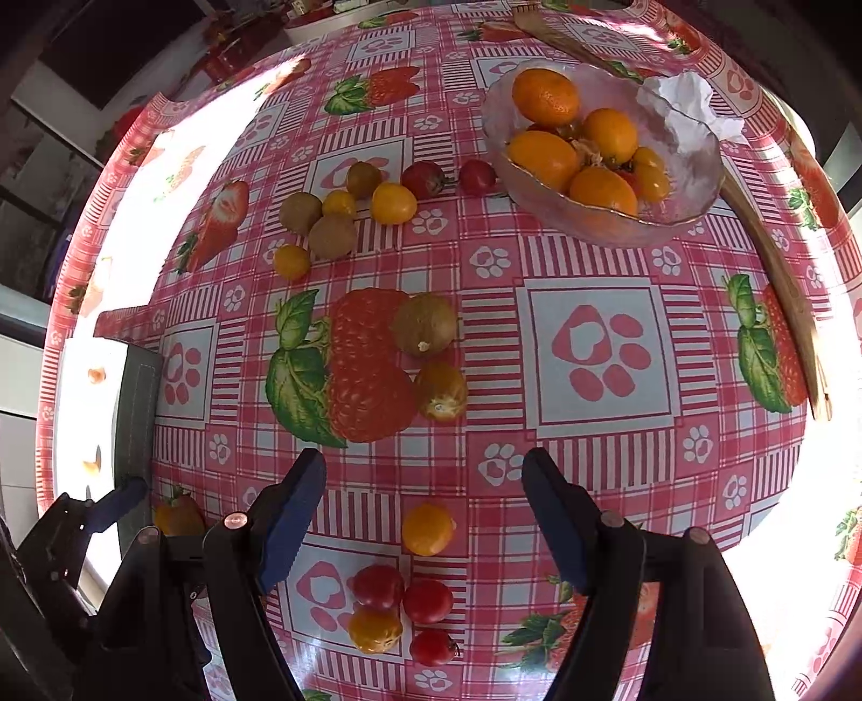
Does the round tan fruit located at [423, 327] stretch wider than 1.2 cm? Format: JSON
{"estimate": true}
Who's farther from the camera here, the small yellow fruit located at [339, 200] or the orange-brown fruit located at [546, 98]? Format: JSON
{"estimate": "small yellow fruit"}
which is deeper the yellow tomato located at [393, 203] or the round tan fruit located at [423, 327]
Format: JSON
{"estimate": "yellow tomato"}
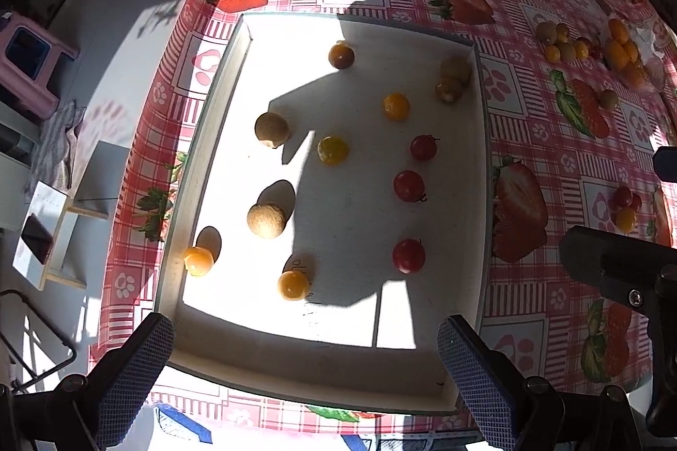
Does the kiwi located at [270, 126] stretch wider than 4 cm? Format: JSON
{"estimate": false}
